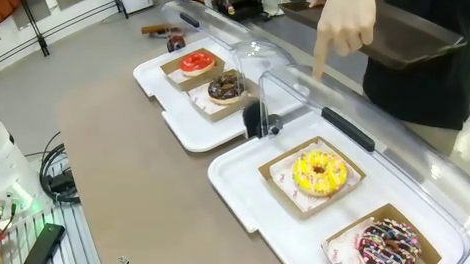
Q: Give me the width of the yellow donut seen at (320, 173), please.
Options: 9 cm | 15 cm | 5 cm
A: 9 cm
Q: How far away from the viewer does the red-glazed donut seen at (198, 62) sit?
Options: 93 cm | 138 cm
A: 93 cm
Q: Work out how far the yellow donut seen at (320, 173) is from the camera's viewpoint.
Options: 38 cm | 101 cm | 62 cm
A: 62 cm
